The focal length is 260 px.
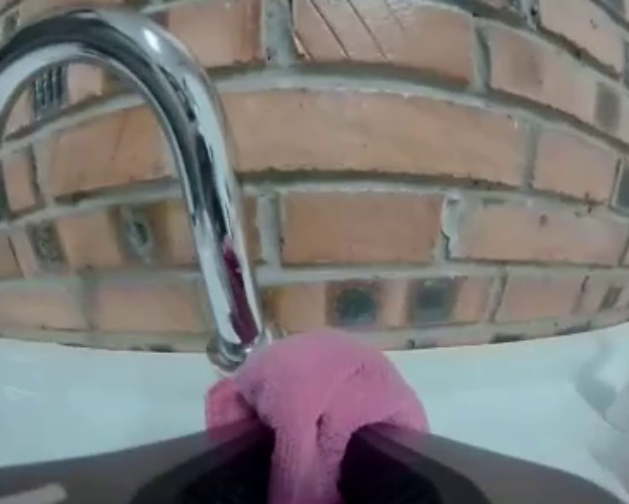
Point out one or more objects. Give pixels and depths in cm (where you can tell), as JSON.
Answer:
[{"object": "chrome gooseneck faucet", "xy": [170, 119], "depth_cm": 7.7}, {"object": "bunched pink cloth", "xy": [318, 420]}, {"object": "white sink", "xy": [76, 387]}]

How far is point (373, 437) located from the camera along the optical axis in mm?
74

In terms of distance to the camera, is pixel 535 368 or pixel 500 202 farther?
pixel 535 368

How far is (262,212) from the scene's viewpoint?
16.7 centimetres

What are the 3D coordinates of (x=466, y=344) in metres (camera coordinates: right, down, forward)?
(0.145, 0.084, 0.213)

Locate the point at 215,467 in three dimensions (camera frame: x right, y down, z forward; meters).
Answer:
(-0.029, 0.061, 0.056)

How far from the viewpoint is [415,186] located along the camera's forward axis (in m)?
0.164

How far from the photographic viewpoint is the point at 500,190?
0.165 metres

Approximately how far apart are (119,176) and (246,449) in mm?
181

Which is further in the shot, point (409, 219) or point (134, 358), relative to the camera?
point (134, 358)

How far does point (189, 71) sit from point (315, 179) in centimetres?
9.9

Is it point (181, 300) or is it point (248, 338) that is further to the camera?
point (181, 300)

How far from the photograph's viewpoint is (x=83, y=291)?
0.592 ft

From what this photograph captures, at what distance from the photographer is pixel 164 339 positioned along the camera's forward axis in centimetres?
20.0

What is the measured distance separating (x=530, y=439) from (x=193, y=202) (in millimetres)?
301

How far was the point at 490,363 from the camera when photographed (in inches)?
8.04

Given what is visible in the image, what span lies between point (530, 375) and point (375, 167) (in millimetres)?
251

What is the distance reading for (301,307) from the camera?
0.192 m
